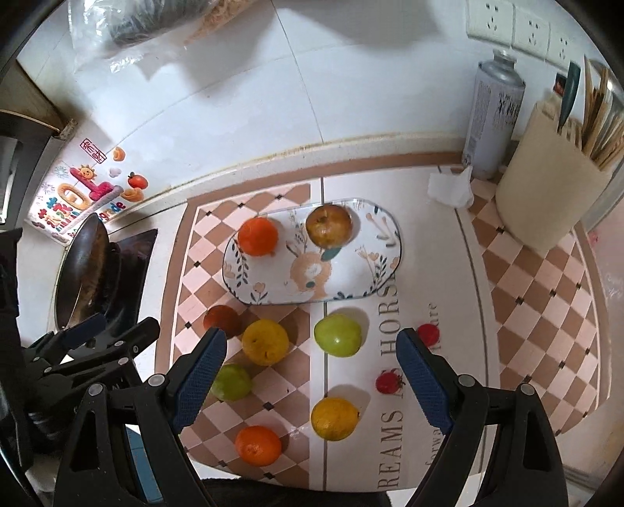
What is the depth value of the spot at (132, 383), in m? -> about 0.093 meters
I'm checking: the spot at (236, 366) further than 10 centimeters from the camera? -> yes
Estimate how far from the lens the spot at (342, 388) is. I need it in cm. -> about 28.9 centimeters
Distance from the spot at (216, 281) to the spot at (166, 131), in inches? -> about 12.2 inches
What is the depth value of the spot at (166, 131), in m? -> about 0.345 meters
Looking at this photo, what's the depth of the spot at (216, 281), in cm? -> about 40.8 centimeters
